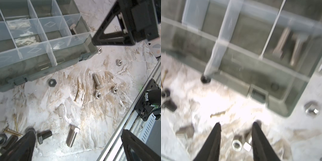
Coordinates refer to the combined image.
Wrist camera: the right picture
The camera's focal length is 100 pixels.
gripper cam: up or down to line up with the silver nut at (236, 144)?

down

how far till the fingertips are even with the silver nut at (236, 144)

3.0 in

